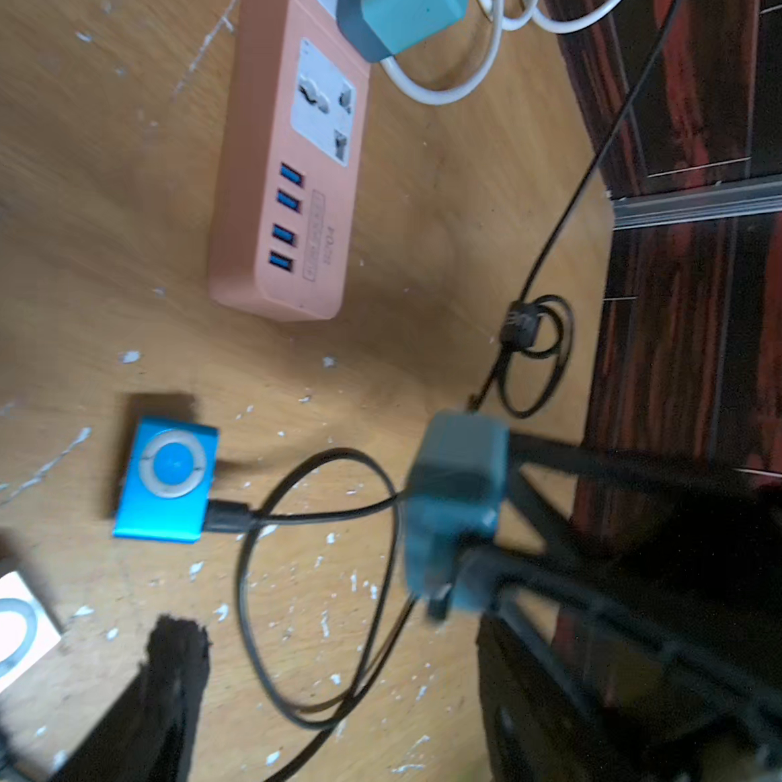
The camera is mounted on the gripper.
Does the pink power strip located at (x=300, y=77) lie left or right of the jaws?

left

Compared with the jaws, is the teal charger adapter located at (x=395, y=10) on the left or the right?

right

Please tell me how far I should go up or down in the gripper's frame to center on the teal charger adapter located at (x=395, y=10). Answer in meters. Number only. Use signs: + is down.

-0.129

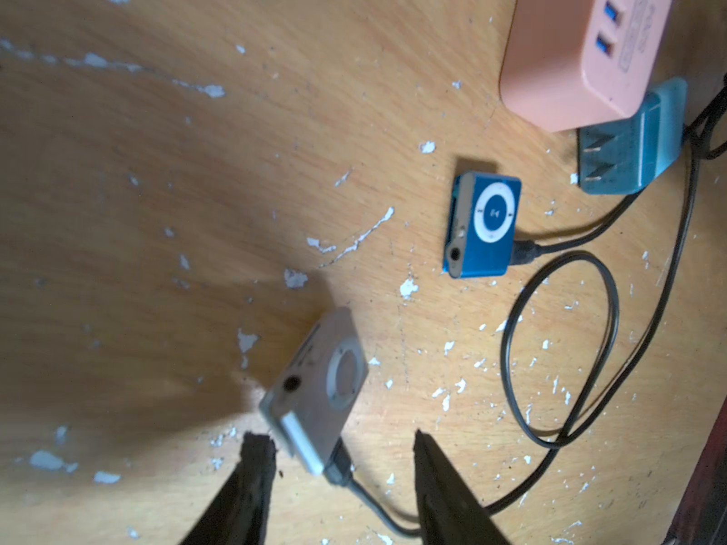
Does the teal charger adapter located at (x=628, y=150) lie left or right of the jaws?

right

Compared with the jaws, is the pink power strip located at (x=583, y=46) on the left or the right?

right

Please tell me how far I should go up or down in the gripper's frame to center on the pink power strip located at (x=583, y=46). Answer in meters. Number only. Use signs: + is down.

-0.106

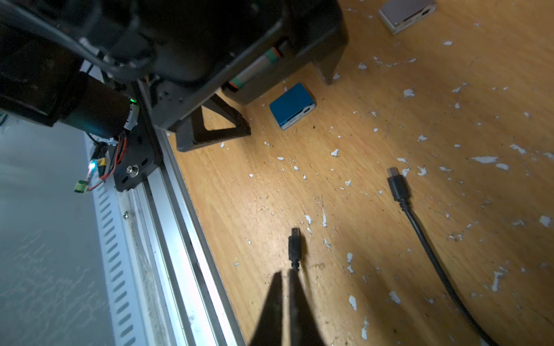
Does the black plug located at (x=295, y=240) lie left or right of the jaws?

right

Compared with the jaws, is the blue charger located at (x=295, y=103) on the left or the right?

right

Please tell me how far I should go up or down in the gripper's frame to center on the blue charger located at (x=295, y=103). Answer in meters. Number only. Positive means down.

-0.057

